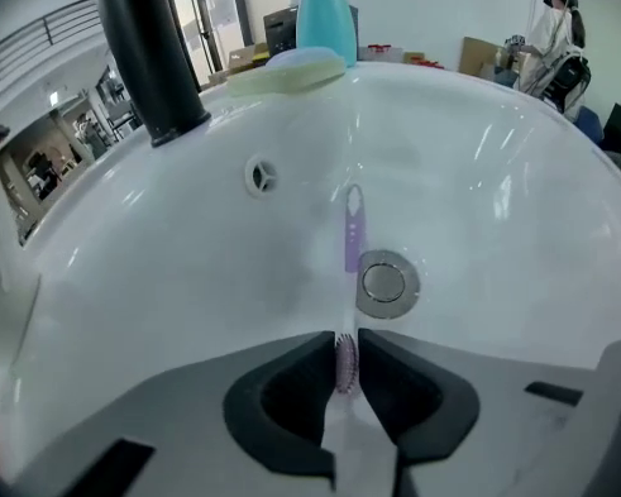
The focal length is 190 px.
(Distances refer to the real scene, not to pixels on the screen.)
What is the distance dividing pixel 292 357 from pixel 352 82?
0.897 ft

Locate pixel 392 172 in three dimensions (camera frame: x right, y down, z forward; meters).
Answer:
(0.102, -0.097, 0.217)

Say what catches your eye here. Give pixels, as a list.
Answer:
- drain (385, 282)
- purple-and-white toothbrush (353, 239)
- white sink basin (536, 247)

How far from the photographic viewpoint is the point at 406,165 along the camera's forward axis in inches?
8.23

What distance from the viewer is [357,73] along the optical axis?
179mm

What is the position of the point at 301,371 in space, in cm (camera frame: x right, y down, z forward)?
(-0.5, 5.3, 7.6)

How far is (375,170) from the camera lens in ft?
0.734

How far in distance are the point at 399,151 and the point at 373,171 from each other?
4.2cm

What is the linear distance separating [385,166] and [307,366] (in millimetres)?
231

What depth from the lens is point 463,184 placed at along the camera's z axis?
185 mm

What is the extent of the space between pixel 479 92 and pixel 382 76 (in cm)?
12.6

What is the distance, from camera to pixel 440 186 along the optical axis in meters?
0.196

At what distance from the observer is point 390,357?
7.2 centimetres

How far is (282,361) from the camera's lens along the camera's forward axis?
7.4 centimetres

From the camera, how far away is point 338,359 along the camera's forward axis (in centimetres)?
9.6
